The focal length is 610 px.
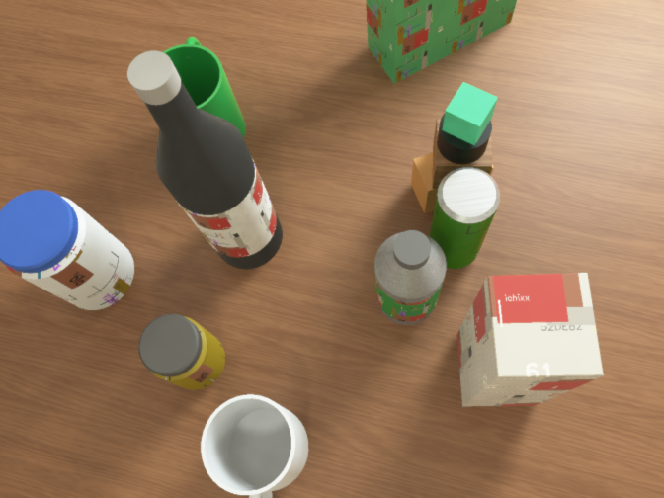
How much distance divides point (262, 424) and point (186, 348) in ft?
0.396

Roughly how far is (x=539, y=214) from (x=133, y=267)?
1.445 feet

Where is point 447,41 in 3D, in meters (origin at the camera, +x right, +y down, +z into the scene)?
(0.132, -0.237, 0.706)

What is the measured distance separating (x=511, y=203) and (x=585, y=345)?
0.277 metres

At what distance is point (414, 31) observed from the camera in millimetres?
655

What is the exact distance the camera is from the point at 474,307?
49.6cm

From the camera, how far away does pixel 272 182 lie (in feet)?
2.283

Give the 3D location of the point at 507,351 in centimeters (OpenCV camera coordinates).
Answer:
(11.8, 6.9, 41.4)

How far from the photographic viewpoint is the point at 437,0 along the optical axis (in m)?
0.630

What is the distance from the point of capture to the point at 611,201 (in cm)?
65.5

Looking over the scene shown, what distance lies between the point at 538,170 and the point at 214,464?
0.449 metres

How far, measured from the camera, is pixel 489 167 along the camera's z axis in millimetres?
562

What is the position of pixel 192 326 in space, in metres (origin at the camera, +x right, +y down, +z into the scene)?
(-0.125, 0.070, 0.548)

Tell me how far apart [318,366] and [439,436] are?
135 millimetres

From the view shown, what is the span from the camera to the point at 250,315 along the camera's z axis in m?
0.645

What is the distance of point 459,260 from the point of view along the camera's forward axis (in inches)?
24.14

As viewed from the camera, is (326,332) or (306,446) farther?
(326,332)

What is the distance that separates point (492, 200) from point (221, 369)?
1.019ft

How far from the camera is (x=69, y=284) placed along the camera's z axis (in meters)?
0.575
